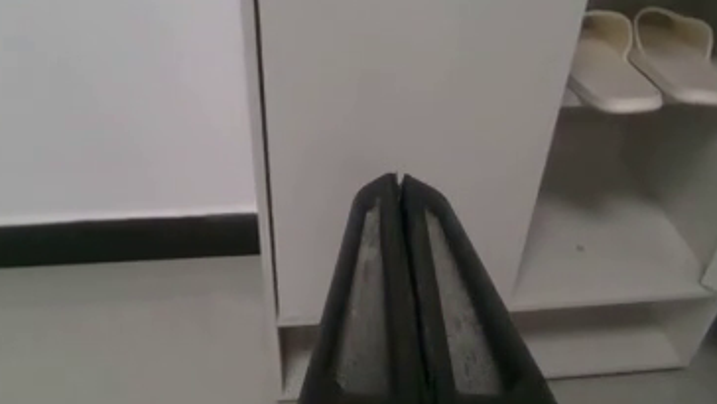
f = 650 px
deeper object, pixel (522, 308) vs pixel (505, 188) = Pixel (522, 308)
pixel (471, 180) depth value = 641 mm
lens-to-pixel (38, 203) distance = 939 mm
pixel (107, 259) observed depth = 995 mm
